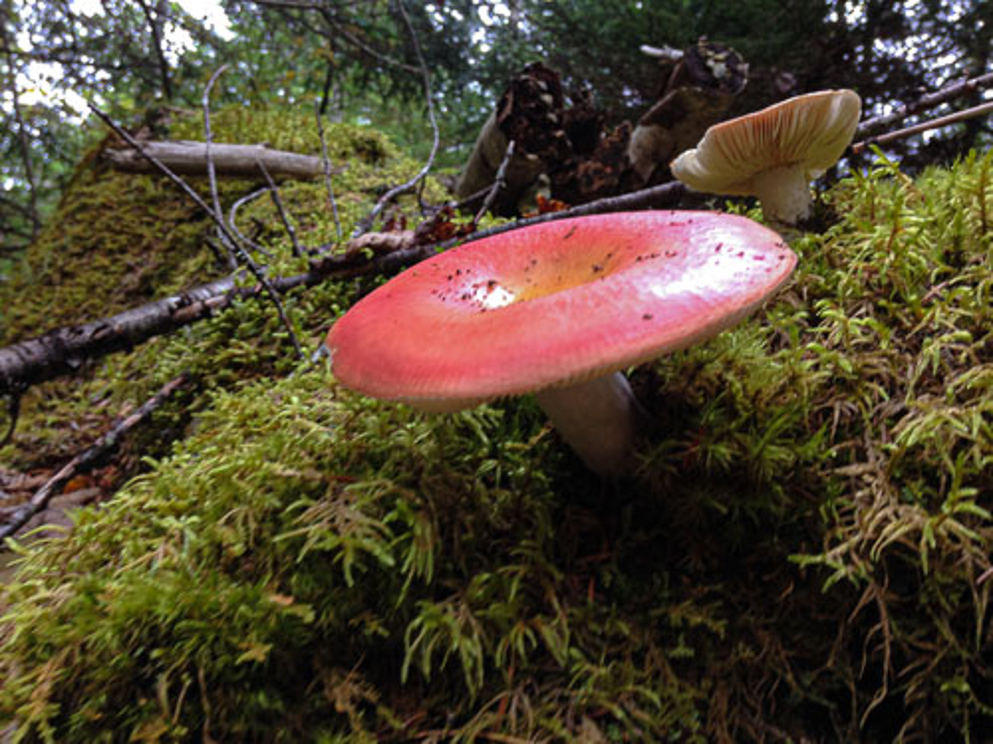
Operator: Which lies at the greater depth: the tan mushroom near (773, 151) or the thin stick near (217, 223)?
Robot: I think the thin stick.
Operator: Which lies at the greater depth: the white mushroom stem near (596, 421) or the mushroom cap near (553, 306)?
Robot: I think the white mushroom stem.
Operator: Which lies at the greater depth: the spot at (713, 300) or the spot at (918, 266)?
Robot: I think the spot at (918, 266).
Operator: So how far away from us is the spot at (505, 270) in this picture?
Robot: The spot at (505, 270) sits about 16.8 cm away.
